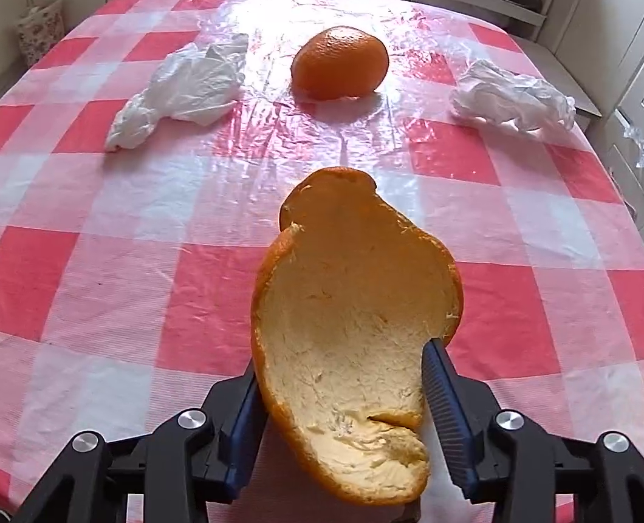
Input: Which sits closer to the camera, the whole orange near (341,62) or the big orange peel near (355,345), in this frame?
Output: The big orange peel
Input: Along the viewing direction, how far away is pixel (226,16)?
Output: Approx. 29.4 cm
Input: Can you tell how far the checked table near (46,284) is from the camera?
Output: Approx. 13.5 cm
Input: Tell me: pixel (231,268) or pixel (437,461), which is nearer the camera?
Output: Pixel (437,461)
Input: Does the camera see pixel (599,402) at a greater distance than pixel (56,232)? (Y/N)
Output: N
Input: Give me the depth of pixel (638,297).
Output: Approx. 15.8 cm
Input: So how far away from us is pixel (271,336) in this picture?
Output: Approx. 9.9 cm
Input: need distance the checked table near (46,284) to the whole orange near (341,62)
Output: Approx. 20.7 cm
